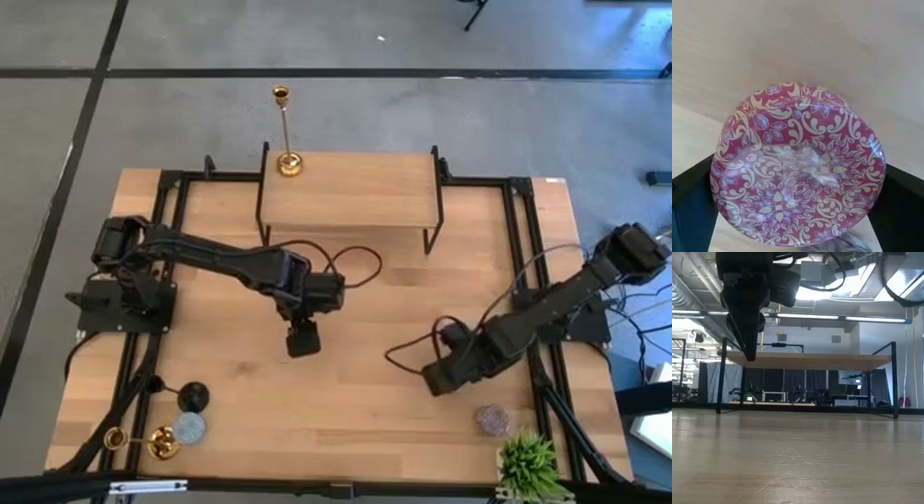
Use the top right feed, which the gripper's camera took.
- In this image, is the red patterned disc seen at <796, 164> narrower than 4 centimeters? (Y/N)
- N
